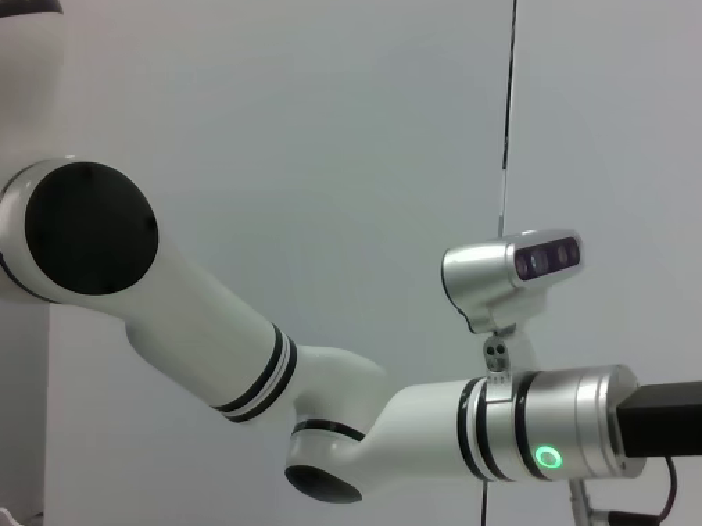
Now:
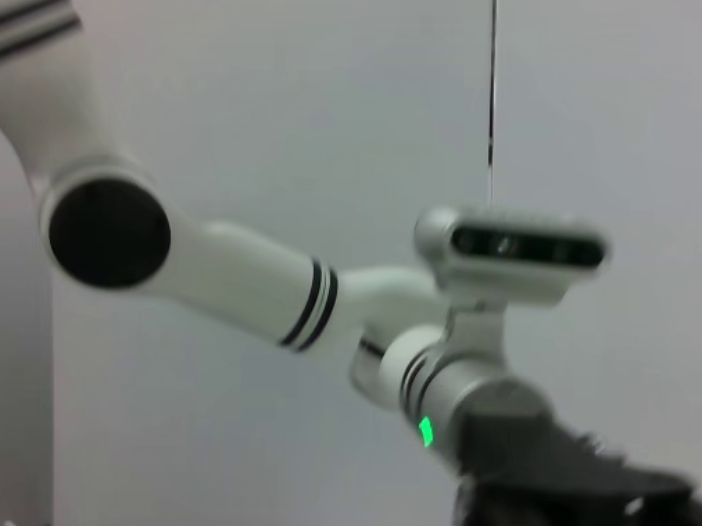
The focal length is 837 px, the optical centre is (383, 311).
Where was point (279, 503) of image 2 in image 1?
[276, 505]
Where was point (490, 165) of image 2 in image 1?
[504, 170]
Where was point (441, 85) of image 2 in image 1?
[456, 86]
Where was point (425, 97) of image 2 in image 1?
[439, 98]
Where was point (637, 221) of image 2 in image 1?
[651, 232]
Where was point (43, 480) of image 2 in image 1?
[39, 467]
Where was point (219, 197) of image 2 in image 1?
[226, 193]
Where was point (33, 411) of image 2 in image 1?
[32, 397]
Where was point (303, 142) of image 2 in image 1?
[313, 139]
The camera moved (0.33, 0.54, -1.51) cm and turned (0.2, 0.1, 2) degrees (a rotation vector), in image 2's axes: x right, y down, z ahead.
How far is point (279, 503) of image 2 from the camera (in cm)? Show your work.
Same point in image 1: (276, 505)
Lens distortion: small
With the camera's turn undone = (276, 505) rotated by (-0.2, -0.1, -2) degrees = (281, 512)
Disparity in y = 512 - 503 = 9 px, too small to triangulate
Estimated depth ≈ 79.0 cm
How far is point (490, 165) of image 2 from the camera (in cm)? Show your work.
Same point in image 1: (504, 170)
Lens distortion: small
With the camera's turn undone = (504, 170) rotated by (-0.2, -0.1, -2) degrees = (497, 169)
Disparity in x = 497 - 490 = 7 px, too small to triangulate
Estimated depth ≈ 74.1 cm
